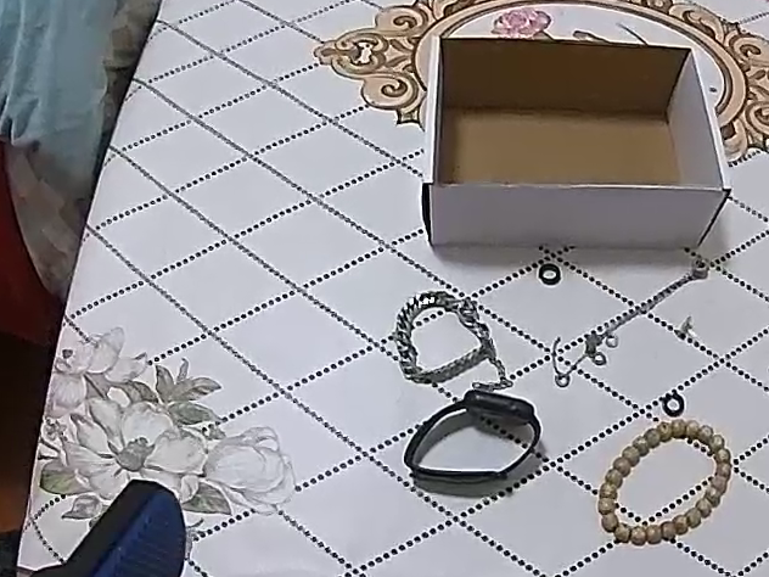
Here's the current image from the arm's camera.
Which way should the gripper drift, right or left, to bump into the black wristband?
Right.
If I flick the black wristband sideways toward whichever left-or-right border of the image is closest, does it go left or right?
Right.
